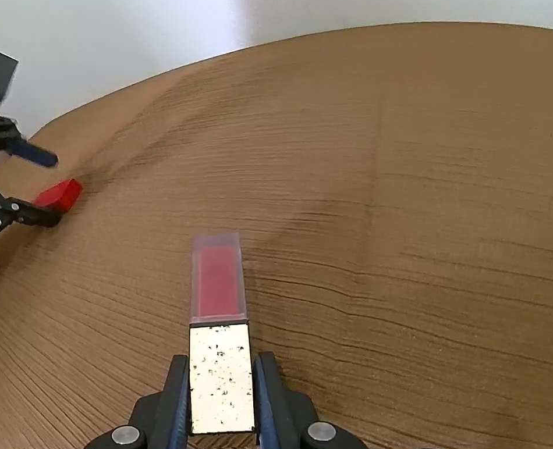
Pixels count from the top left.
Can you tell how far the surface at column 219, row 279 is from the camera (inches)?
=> 4.9 in
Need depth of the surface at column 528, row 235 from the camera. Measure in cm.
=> 10.9 cm
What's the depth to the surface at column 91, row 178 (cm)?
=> 28.6 cm
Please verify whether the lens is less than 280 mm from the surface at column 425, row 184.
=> yes
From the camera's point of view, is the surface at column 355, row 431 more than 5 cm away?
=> yes
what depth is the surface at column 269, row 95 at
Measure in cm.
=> 25.3 cm
